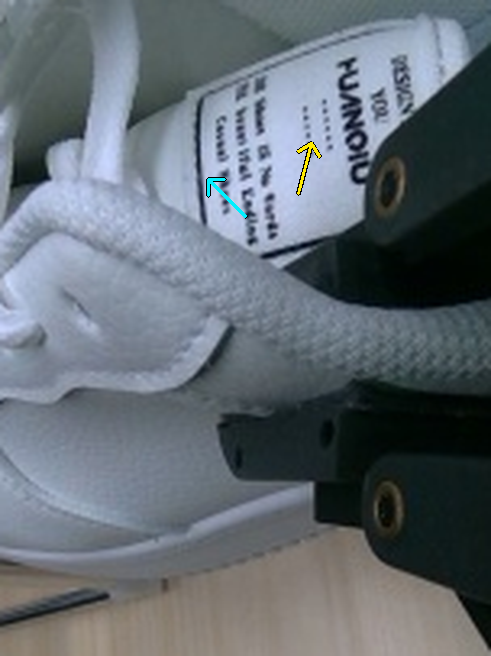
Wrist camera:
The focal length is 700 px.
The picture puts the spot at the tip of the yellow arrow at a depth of 4 in.
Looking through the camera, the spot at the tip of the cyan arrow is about 5 in away.
